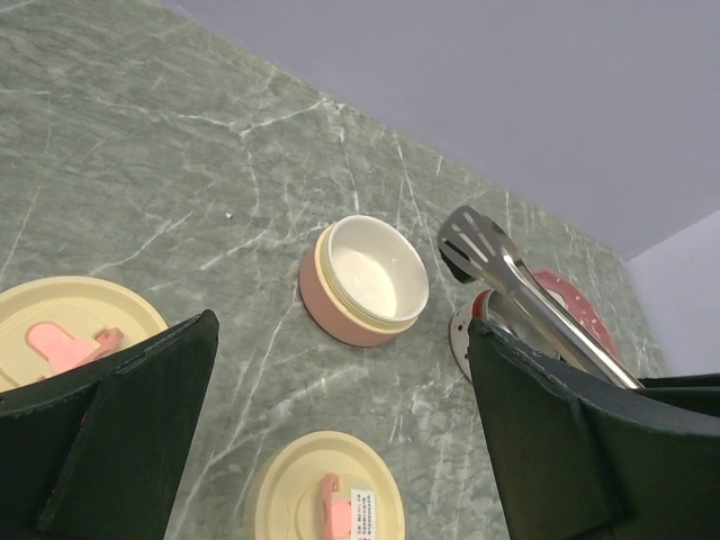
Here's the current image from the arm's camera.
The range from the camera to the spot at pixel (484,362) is 5.2 inches.
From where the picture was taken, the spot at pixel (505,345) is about 4.5 inches away.
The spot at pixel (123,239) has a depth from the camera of 13.2 inches.
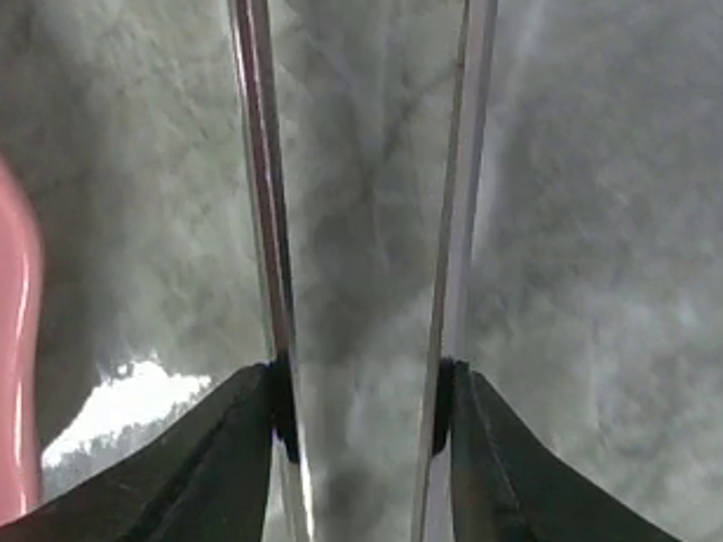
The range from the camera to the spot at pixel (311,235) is 6.4 inches.
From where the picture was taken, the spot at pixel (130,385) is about 6.6 inches away.
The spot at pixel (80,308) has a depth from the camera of 6.4 inches.
